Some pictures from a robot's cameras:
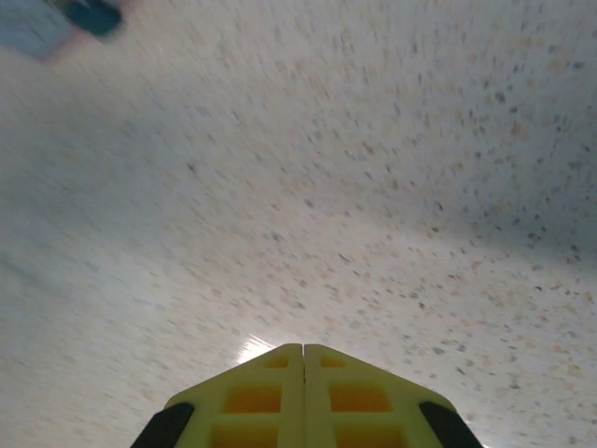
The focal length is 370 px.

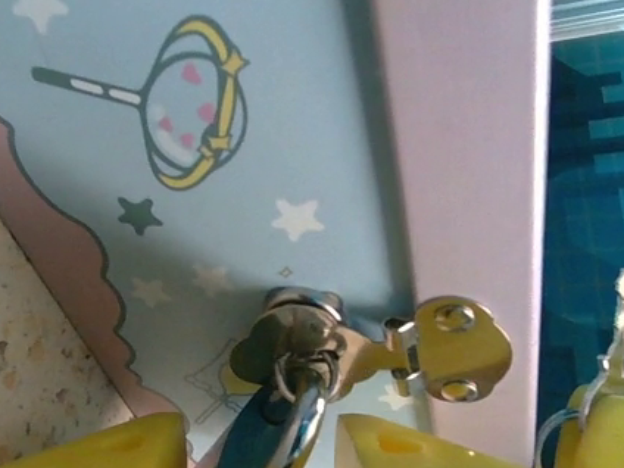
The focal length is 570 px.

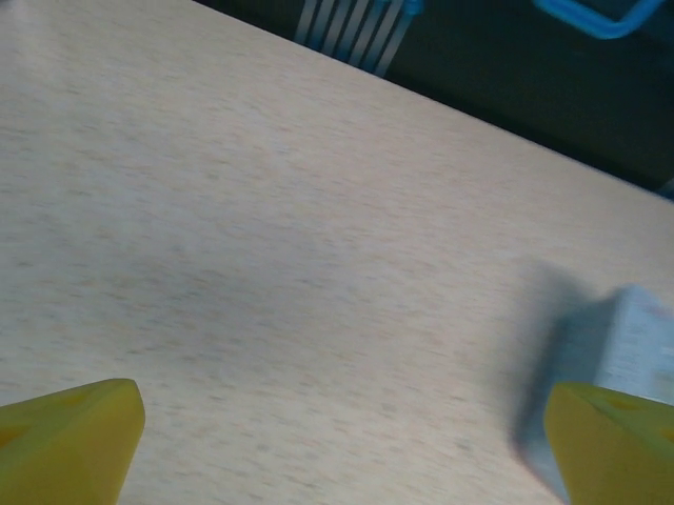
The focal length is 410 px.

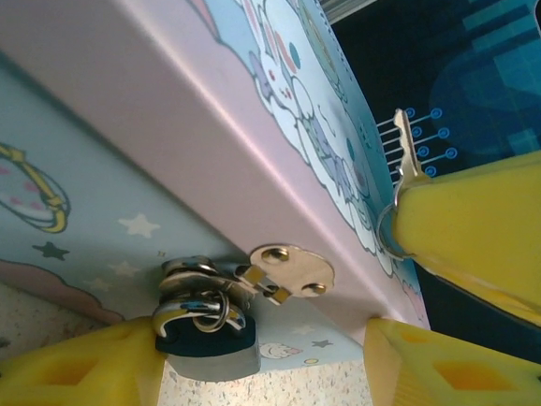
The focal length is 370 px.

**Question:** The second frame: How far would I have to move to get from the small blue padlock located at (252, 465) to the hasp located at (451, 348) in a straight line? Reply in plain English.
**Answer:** Around 0.031 m.

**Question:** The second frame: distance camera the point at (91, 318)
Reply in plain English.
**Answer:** Roughly 0.093 m.

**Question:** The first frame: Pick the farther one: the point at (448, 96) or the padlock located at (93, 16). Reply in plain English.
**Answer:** It's the padlock located at (93, 16).

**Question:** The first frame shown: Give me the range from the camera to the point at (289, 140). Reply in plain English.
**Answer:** It's 0.196 m away.

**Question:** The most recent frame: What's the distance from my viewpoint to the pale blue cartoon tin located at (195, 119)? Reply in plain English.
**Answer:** The depth is 0.047 m.

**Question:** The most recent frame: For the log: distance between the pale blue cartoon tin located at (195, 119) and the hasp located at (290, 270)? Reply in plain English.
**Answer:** 0.038 m

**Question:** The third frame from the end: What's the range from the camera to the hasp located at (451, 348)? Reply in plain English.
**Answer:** Maybe 0.080 m.

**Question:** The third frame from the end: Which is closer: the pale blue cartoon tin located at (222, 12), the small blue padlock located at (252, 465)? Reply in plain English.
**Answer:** That would be the pale blue cartoon tin.

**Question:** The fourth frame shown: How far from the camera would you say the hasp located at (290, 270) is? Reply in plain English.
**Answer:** Its depth is about 0.073 m.

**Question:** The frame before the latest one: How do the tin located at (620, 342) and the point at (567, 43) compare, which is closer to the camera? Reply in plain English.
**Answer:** That would be the tin located at (620, 342).

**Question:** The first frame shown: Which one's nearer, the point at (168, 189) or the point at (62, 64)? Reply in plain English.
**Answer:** The nearer one is the point at (168, 189).

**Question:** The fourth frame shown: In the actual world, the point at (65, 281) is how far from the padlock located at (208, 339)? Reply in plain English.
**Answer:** About 0.035 m, straight-line.

